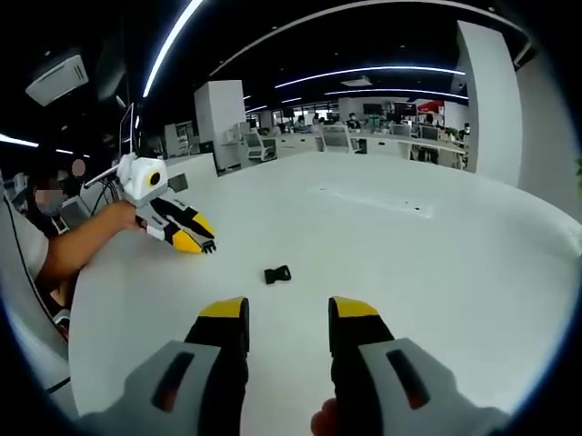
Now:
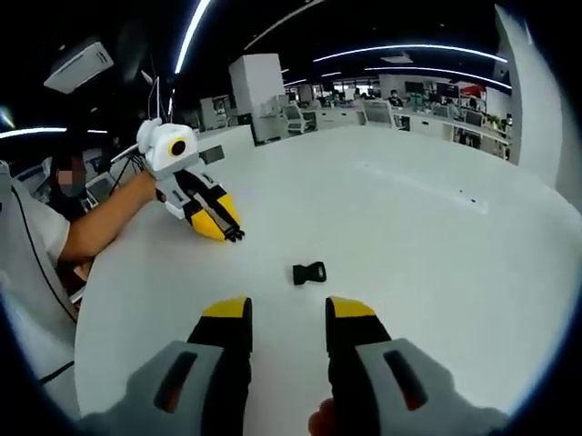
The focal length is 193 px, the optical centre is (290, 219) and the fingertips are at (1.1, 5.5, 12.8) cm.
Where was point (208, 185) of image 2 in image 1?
[182, 208]
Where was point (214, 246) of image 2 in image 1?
[191, 259]
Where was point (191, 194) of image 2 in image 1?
[168, 218]
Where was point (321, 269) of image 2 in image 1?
[287, 271]
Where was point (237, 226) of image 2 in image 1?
[213, 238]
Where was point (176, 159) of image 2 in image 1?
[153, 188]
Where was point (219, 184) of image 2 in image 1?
[190, 206]
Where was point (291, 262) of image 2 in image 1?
[262, 267]
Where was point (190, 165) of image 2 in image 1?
[163, 193]
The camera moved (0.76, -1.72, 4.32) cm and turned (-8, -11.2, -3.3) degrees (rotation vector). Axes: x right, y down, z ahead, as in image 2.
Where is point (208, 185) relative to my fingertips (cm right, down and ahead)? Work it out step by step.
Match in image 1: (182, 208)
Lens distortion: too large to triangulate
Depth by eye ≈ 25.8 cm
Right of the camera ≈ -11.8 cm
Down from the camera ≈ -4.9 cm
From the fingertips = (right, down, depth) − fingertips = (-11.8, -4.9, 25.8) − (1.1, 5.5, 12.8) = (-12.9, -10.4, 13.0) cm
Is that point where the fingertips would close? no
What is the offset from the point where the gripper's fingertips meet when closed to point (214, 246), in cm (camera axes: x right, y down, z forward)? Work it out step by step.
Match in image 1: (191, 259)
Lens distortion: too large to triangulate
Depth by eye ≈ 22.9 cm
Right of the camera ≈ -9.6 cm
Down from the camera ≈ 3.4 cm
From the fingertips = (right, down, depth) − fingertips = (-9.6, 3.4, 22.9) − (1.1, 5.5, 12.8) = (-10.7, -2.1, 10.1) cm
Is that point where the fingertips would close? no
